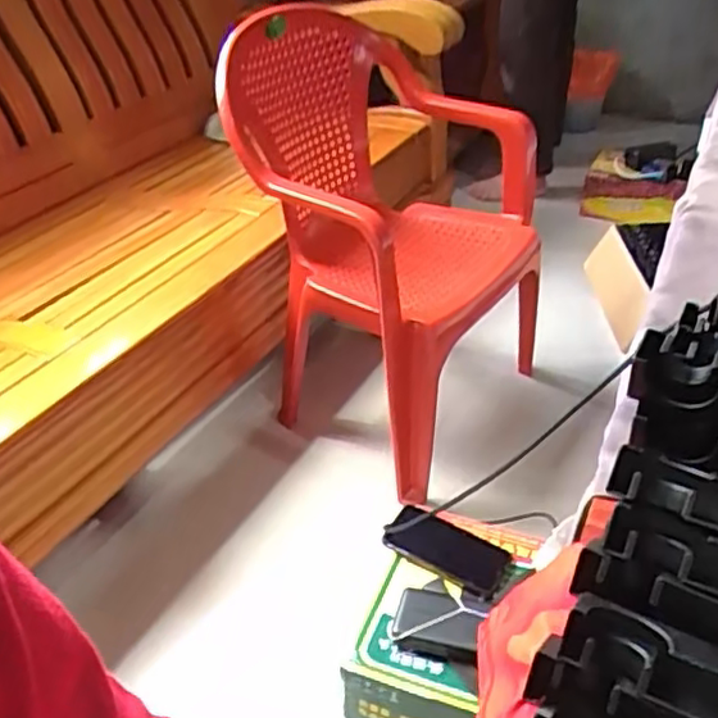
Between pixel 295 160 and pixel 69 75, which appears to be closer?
pixel 295 160

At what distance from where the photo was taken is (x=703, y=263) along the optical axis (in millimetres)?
831

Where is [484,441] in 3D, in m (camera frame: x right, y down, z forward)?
(0.245, 0.162, 1.497)

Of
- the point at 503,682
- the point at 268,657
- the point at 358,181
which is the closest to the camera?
the point at 503,682

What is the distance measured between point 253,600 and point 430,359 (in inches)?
21.66

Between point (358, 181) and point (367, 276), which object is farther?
point (358, 181)

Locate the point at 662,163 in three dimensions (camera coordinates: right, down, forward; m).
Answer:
(0.831, -0.535, 2.099)

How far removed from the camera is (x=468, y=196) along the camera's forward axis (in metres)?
2.665

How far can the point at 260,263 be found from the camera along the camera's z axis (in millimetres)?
1464

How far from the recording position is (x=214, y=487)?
1433mm

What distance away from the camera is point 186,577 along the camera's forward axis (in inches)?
54.26

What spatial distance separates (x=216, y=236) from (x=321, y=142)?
0.989 ft

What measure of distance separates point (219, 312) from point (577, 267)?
94.0 cm

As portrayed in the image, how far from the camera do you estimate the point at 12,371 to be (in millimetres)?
1177

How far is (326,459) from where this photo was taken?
1.467 metres

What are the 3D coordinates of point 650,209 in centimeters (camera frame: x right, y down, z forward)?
(81.1, -41.5, 212.9)

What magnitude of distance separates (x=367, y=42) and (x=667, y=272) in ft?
2.749

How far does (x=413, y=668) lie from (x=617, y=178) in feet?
5.517

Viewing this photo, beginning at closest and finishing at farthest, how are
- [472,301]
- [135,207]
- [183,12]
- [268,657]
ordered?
[472,301] < [268,657] < [135,207] < [183,12]

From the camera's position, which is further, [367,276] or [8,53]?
[8,53]

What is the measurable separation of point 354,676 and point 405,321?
1.670ft

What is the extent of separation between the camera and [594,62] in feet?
8.590

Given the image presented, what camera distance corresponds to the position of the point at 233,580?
4.533 ft
